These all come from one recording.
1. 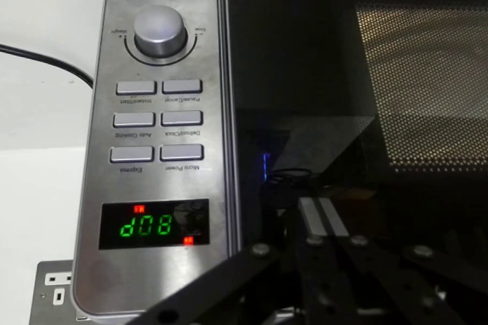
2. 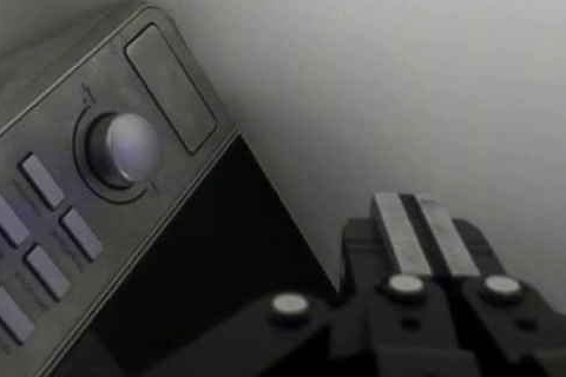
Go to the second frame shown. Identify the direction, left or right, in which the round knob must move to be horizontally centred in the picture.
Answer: right
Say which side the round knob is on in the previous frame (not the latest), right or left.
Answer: left
